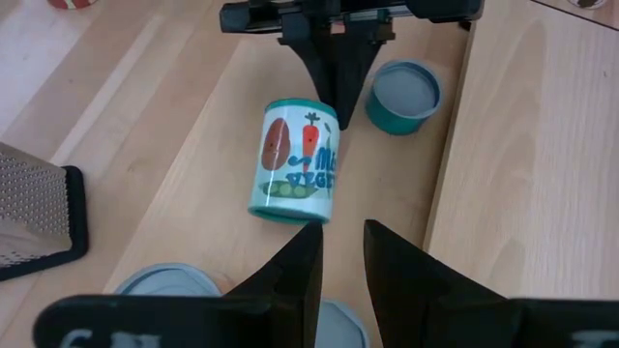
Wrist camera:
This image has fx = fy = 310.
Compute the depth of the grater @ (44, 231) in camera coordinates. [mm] 209 mm
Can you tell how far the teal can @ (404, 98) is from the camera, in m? 0.285 m
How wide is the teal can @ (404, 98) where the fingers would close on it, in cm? 7.3 cm
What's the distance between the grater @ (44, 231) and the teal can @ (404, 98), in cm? 29.7 cm
